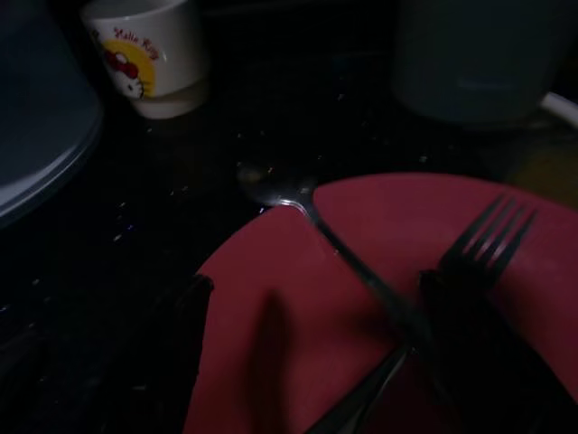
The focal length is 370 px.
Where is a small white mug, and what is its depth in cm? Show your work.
Pixel: (149, 53)
Opposite edges: (103, 59), (208, 59)
Size in pixels = 208 - 103 = 105 px
True size ≈ 7.5 cm
Depth = focal length · true size / size in pixels = 370 · 7.5 / 105 = 26.4 cm
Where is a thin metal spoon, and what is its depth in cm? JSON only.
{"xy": [299, 205], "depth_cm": 19.2}
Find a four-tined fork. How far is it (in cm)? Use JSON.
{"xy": [463, 265], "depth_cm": 16.5}
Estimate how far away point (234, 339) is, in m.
0.144
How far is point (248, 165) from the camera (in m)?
0.243
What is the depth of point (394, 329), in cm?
14.9
